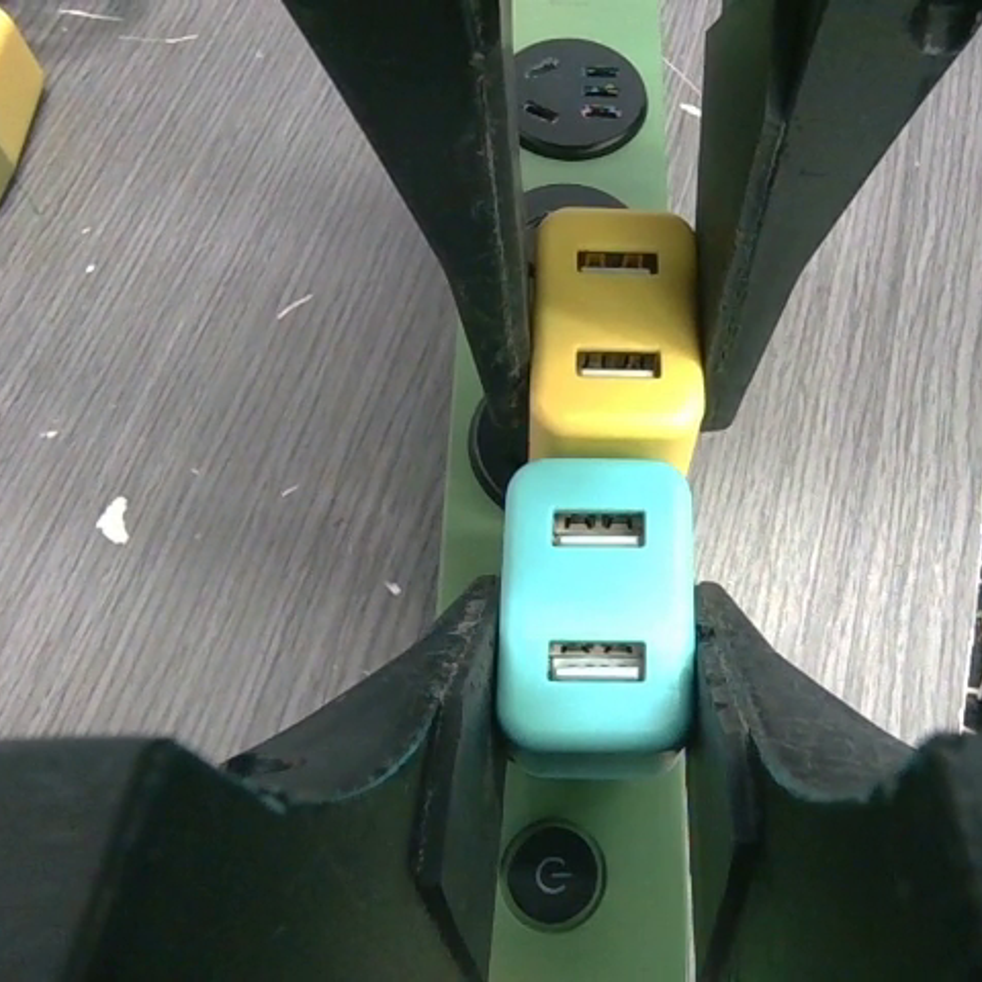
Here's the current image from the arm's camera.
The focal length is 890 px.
With fingers that open to 1.1 cm, is the yellow plug at <616, 377> too wide for the gripper to close around it? Write 1 for yes and 0 for no.
1
On the screen, which way vertically is the round black button at <551, 858> from the yellow plug at <616, 377>? Up or down?
down
